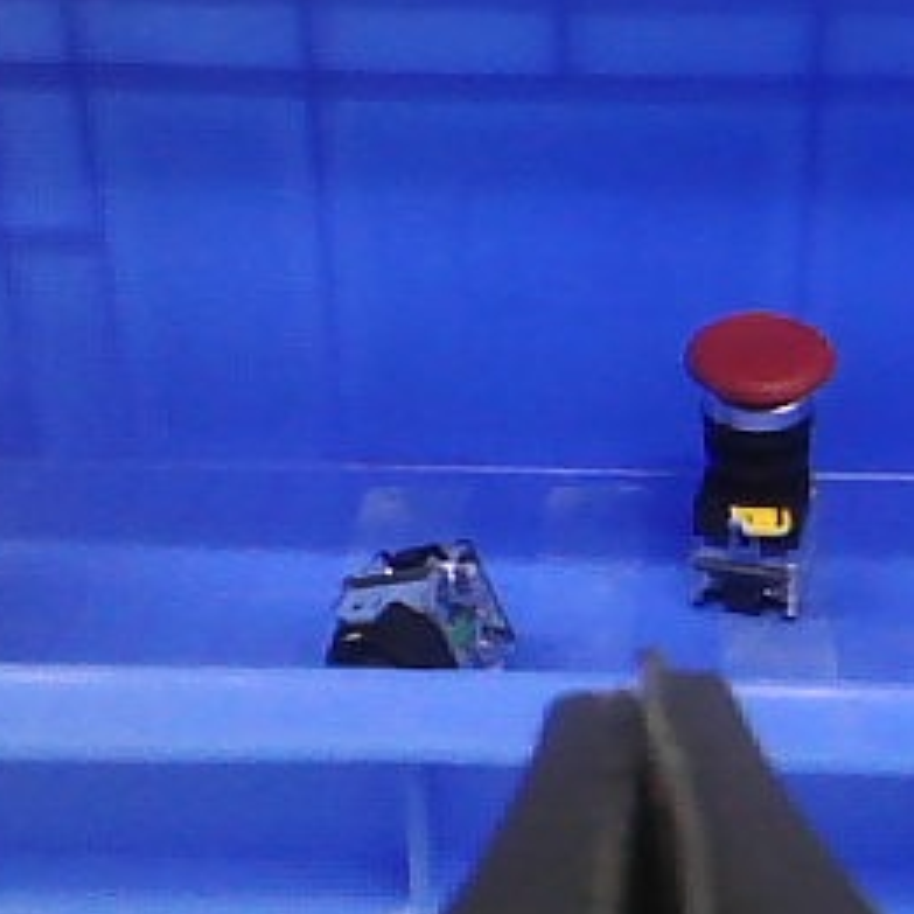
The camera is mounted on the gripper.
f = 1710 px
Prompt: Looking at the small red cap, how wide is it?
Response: 36 millimeters

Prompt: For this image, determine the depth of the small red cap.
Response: 423 millimeters

